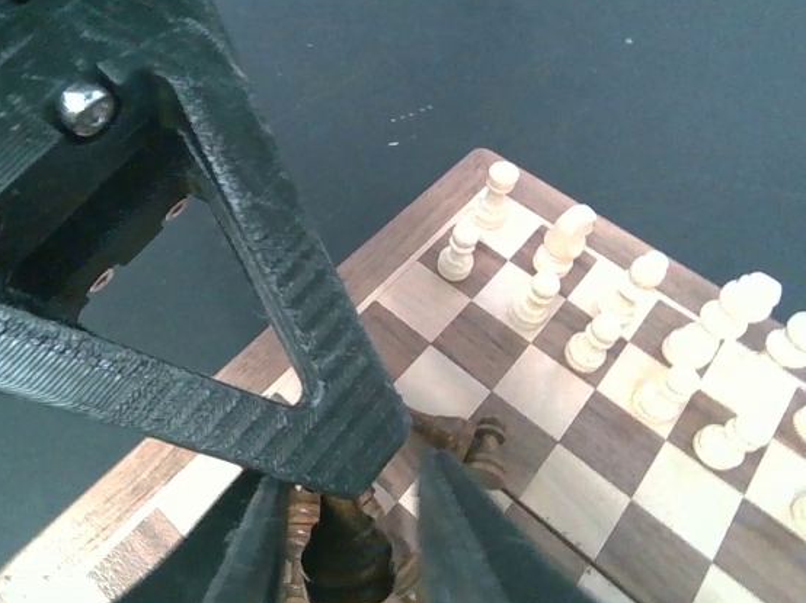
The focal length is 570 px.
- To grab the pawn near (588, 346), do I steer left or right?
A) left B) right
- B
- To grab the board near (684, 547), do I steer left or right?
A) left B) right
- B
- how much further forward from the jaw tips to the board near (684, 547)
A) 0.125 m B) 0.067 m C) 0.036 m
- B
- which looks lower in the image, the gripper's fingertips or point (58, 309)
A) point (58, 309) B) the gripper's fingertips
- B
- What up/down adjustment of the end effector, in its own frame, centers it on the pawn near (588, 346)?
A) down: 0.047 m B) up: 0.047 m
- A
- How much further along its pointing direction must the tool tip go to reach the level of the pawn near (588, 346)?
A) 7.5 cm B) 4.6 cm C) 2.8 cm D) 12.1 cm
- D
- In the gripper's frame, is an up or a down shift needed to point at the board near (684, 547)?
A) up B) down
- B
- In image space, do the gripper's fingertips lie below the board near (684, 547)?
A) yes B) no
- B
